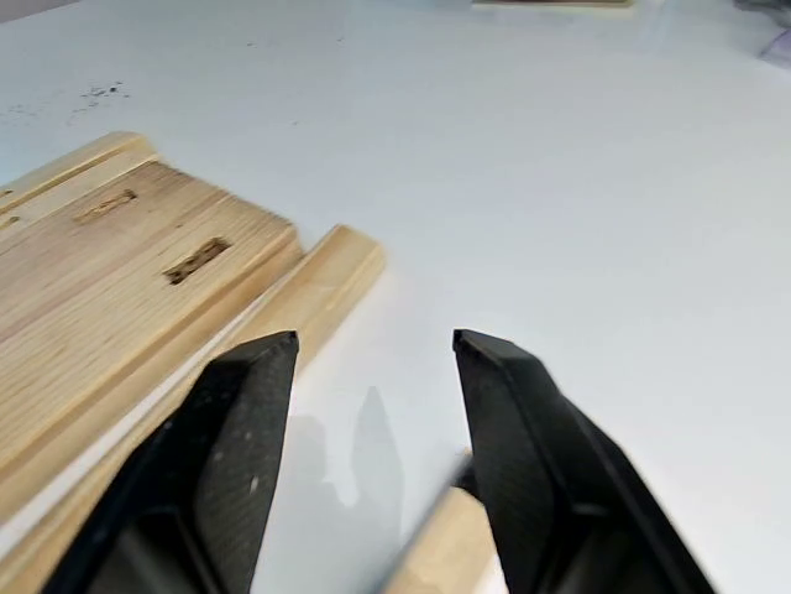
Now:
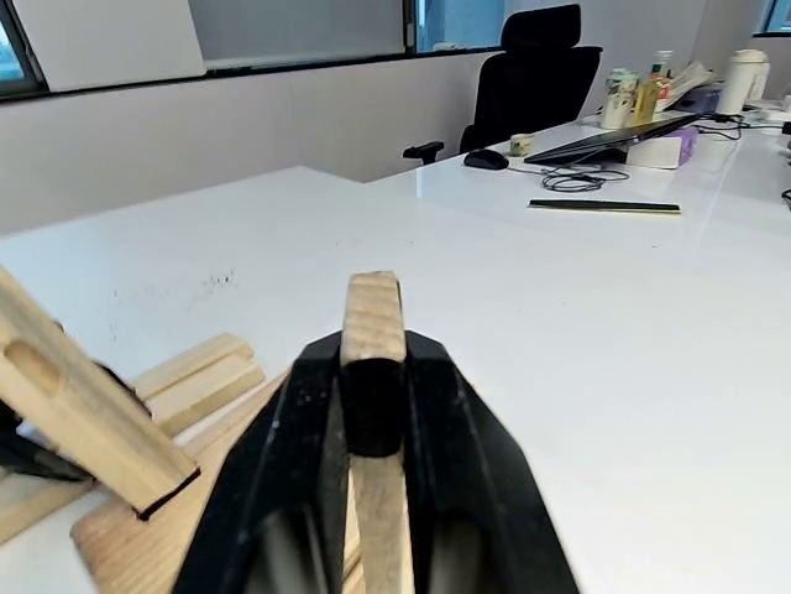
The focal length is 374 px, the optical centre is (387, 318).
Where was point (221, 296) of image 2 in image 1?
[108, 106]
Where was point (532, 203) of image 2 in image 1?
[476, 0]
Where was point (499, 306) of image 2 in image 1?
[442, 96]
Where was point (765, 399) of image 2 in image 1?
[700, 156]
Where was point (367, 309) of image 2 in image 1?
moved
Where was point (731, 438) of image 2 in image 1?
[665, 188]
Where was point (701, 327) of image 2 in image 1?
[645, 104]
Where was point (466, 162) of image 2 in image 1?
out of view
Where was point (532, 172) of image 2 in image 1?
out of view
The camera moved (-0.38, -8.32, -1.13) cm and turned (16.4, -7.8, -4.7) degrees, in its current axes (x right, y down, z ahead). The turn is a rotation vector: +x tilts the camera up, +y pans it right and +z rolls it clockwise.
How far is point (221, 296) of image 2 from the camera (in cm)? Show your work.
Same point in image 1: (108, 106)
Lens distortion: small
With the camera's turn undone = (108, 106) rotated by (-16.4, 7.8, 4.7) degrees = (215, 225)
Parallax in y = 225 - 296 = -71 px
Pixels from centre = 225 - 318 = -93 px
Depth = (focal length · move down - pixels from centre · move ahead) / parallax = (374 · (-8.32) - (-93) · (-1.13)) / (-71) = (-3111.68 - 105.09) / (-71) = -3216.77 / (-71) = 45.3 cm
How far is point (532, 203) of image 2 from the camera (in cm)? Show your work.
Same point in image 1: (476, 0)
Lens distortion: small
With the camera's turn undone = (476, 0) rotated by (-16.4, 7.8, 4.7) degrees = (531, 152)
Parallax in y = 152 - 203 = -51 px
Pixels from centre = 152 - 318 = -166 px
Depth = (focal length · move down - pixels from centre · move ahead) / parallax = (374 · (-8.32) - (-166) · (-1.13)) / (-51) = (-3111.68 - 187.58) / (-51) = -3299.26 / (-51) = 64.7 cm
